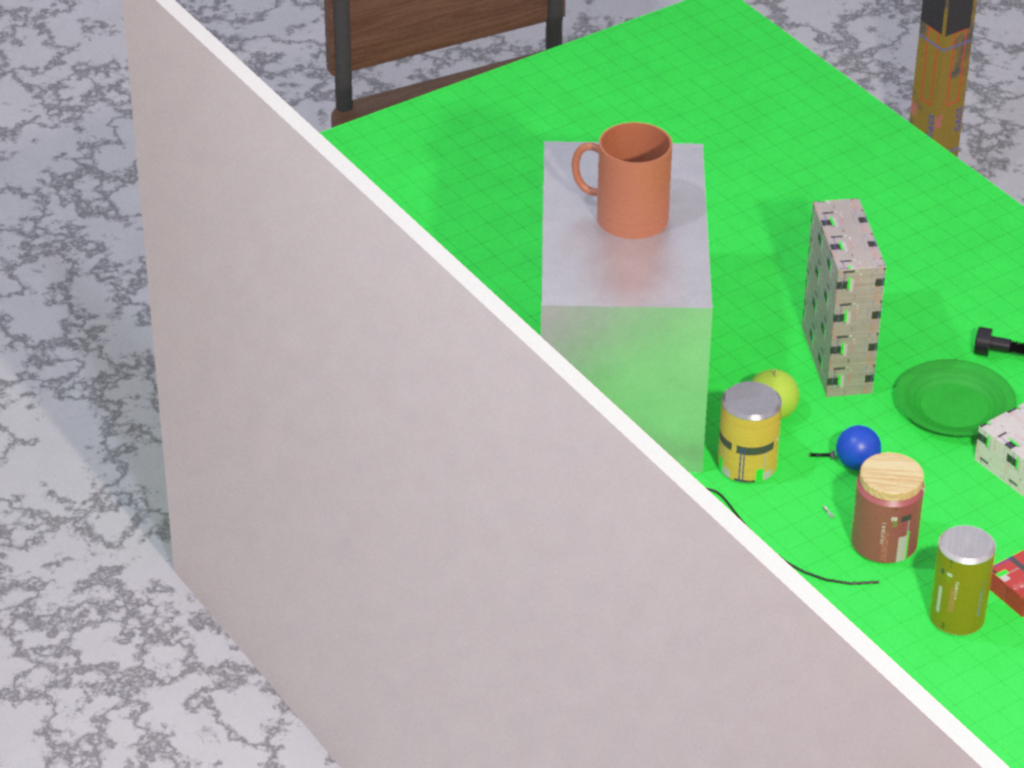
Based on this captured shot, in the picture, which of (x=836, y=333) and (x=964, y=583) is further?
(x=836, y=333)

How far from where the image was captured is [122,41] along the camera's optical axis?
5.764 meters

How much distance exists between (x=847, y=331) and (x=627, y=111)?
709 mm

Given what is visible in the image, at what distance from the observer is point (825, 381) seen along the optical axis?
378.0 centimetres

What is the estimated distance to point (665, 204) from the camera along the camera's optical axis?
3604 mm

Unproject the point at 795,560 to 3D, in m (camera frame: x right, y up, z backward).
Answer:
(0.342, -0.213, -3.543)

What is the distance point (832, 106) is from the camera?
430.3 centimetres

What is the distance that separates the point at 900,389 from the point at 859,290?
16.7 centimetres

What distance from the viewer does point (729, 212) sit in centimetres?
409.7

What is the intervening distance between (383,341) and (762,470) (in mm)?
496

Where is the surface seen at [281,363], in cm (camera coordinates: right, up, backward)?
(-30.7, 2.7, -390.6)

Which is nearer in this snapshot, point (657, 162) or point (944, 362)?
point (657, 162)

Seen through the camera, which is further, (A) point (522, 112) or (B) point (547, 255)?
(A) point (522, 112)

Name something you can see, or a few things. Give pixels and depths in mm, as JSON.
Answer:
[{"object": "jar", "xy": [888, 508], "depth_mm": 3478}, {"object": "box", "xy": [843, 297], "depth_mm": 3682}]

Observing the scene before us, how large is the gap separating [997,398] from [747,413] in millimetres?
382

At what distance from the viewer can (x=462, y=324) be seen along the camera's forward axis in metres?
3.396

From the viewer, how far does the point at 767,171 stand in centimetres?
417.4

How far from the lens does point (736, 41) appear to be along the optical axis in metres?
4.438
